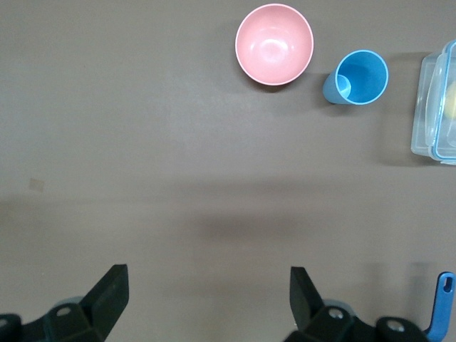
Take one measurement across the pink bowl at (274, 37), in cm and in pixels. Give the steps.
True size ~ 13.5 cm
Edge pixels: (235, 44), (313, 44)
Apparent size = 313 - 235 = 78 px
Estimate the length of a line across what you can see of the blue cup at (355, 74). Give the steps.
True size ~ 9.1 cm
Edge pixels: (355, 51), (355, 104)
Apparent size = 104 - 51 = 53 px
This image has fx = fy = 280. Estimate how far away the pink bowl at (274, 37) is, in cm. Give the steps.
Distance from the camera = focal length * true size / apparent size = 280 * 13.5 / 78 = 48.5 cm
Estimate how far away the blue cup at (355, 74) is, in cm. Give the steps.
Distance from the camera = focal length * true size / apparent size = 280 * 9.1 / 53 = 48.1 cm
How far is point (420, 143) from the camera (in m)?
0.523
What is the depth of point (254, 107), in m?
0.539
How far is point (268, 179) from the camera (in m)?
0.557
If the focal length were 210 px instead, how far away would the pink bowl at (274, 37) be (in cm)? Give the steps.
Distance from the camera = focal length * true size / apparent size = 210 * 13.5 / 78 = 36.3 cm
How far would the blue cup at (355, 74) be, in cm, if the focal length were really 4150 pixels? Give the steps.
Distance from the camera = focal length * true size / apparent size = 4150 * 9.1 / 53 = 712.5 cm
